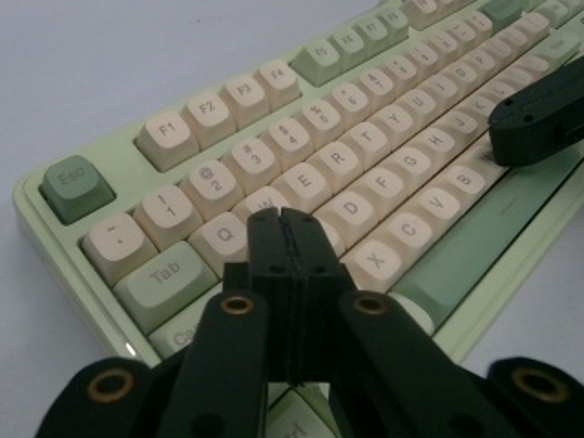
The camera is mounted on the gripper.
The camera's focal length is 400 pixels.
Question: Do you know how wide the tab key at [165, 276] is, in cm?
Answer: Around 1.8cm

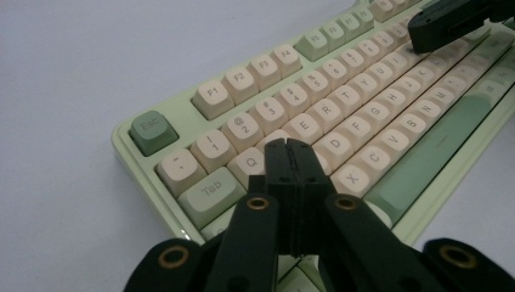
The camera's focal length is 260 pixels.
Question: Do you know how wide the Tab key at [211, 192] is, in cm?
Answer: Around 1.7cm

